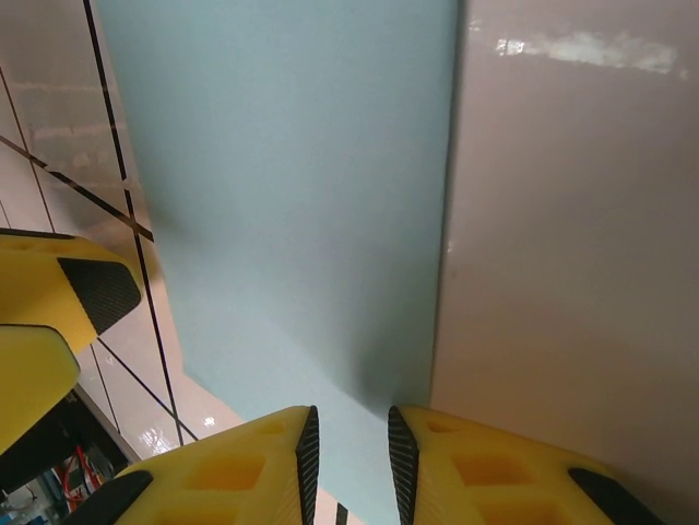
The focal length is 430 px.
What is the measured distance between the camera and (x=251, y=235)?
0.10 metres

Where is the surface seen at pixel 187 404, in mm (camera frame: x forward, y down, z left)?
(184, 59, 69)

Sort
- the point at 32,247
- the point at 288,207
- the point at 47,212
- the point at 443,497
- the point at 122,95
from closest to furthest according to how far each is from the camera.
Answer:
1. the point at 443,497
2. the point at 288,207
3. the point at 122,95
4. the point at 32,247
5. the point at 47,212

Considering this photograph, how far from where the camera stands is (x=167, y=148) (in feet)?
0.38

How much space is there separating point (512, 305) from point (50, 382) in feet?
0.33

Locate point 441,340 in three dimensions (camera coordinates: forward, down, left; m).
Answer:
(0.077, 0.013, -0.017)

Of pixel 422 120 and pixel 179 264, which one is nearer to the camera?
pixel 422 120

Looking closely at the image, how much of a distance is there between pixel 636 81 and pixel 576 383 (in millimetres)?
41

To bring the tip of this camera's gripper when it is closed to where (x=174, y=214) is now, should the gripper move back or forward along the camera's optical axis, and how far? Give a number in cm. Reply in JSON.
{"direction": "forward", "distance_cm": 3.3}

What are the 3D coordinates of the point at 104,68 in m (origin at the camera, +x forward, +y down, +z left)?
(0.121, -0.056, 0.070)

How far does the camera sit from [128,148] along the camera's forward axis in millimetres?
130

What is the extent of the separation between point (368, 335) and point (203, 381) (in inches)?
3.79

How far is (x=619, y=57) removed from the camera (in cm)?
4.6

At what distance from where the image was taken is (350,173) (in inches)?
3.01

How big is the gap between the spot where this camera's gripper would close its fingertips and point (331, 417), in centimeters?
2.0

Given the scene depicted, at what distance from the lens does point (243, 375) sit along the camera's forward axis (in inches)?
5.37

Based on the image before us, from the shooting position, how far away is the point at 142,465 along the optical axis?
0.07m

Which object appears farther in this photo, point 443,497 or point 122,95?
point 122,95

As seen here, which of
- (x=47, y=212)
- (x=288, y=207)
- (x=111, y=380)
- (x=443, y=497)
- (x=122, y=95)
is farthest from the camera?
(x=111, y=380)

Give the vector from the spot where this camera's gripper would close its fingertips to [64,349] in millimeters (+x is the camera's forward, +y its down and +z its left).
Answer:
(6, -15, 68)

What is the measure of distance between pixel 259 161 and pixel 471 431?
2.65 inches

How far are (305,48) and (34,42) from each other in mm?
131

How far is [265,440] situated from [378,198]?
0.05 meters

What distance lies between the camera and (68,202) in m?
0.19

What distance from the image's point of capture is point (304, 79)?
0.247 feet

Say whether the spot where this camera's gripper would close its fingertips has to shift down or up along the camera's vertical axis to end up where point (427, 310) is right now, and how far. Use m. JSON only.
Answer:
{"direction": "up", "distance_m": 0.027}

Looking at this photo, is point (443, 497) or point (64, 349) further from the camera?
point (64, 349)
